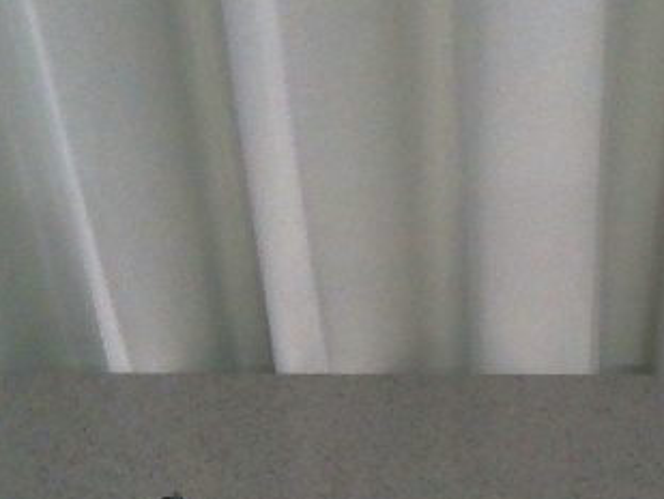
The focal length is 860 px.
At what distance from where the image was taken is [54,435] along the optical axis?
0.615 metres

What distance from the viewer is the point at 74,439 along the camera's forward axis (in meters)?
0.607

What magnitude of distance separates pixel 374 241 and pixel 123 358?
219 mm

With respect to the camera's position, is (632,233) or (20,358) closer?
(632,233)

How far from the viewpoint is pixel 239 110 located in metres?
0.602

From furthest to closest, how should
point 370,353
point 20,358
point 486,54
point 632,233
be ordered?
point 20,358 > point 370,353 > point 632,233 > point 486,54

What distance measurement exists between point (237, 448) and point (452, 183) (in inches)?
9.34

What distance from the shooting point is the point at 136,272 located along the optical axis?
651mm

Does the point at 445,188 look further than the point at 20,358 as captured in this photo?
No

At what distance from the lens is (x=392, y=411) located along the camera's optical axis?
23.75 inches

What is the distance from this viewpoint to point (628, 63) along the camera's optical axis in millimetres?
554

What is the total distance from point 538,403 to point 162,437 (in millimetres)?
263

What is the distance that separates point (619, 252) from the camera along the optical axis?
2.019ft

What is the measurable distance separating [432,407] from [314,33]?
26.3cm

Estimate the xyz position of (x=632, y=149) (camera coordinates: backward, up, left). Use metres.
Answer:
(-0.584, 0.071, -0.210)

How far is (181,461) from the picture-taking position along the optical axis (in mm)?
572

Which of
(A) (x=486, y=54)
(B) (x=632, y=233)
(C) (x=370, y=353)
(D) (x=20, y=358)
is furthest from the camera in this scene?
(D) (x=20, y=358)

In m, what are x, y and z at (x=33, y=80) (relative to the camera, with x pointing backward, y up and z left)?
(-0.596, 0.106, 0.188)

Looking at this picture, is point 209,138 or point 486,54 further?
point 209,138

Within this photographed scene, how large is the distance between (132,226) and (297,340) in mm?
144

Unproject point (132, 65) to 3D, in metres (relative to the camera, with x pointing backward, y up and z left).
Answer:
(-0.597, 0.118, 0.127)

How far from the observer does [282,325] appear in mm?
662

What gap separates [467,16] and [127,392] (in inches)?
14.32
